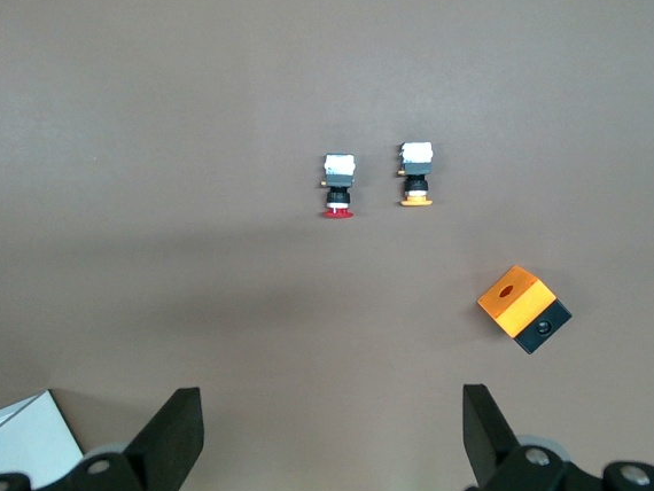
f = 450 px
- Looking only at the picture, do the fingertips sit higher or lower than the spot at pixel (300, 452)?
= higher
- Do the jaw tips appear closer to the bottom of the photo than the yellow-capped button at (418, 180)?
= yes
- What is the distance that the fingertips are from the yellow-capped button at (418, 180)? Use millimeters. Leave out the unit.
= 407
